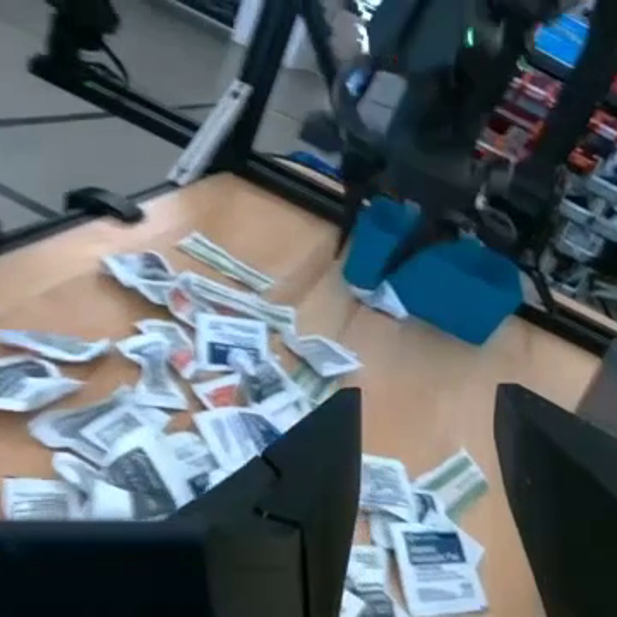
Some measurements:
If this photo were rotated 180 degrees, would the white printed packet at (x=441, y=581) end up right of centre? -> No.
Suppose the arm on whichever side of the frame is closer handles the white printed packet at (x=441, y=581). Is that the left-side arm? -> No.
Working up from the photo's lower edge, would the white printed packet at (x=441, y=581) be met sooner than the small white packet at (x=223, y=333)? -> Yes.
